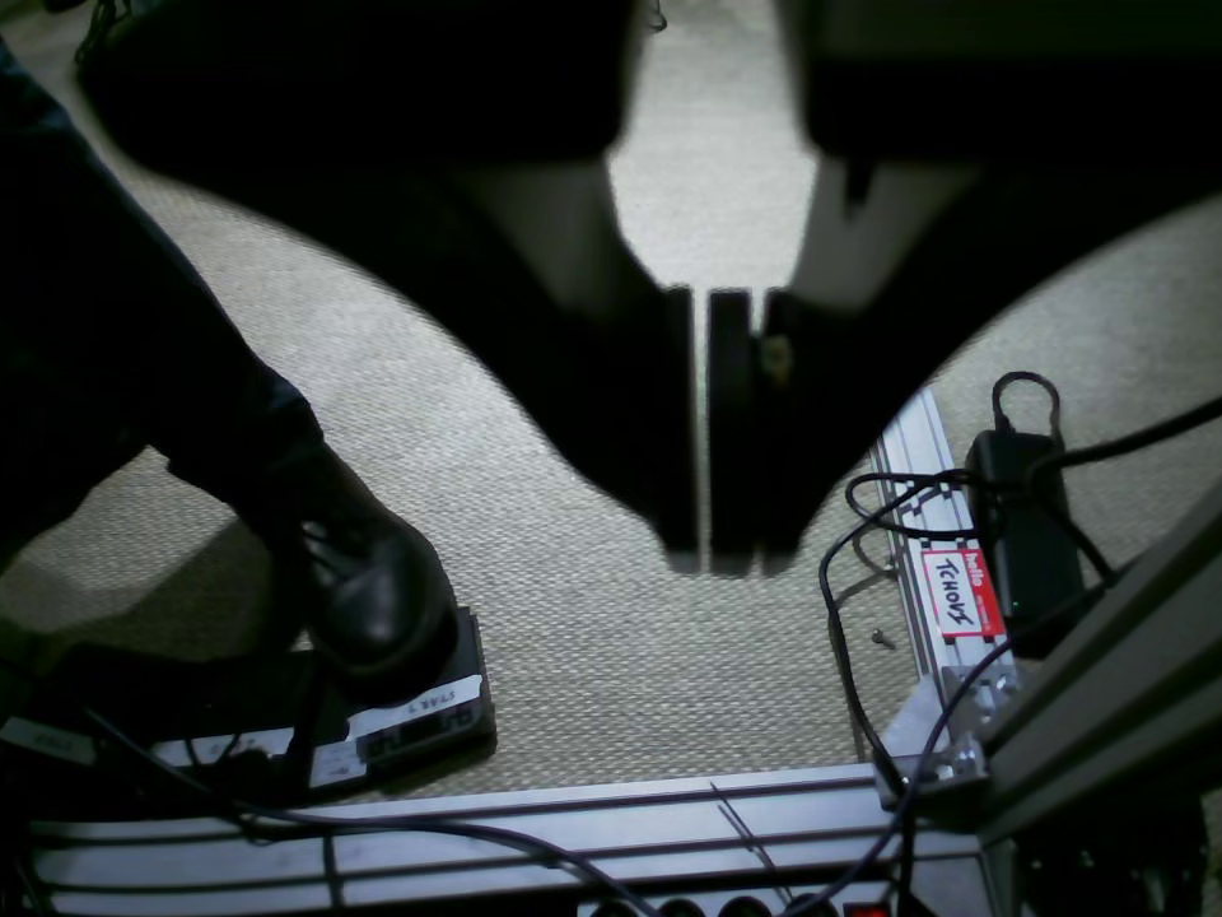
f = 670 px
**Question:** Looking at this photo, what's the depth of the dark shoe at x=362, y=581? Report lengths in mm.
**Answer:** 544 mm.

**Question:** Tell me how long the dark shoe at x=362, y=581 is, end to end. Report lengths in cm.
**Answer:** 21.8 cm.

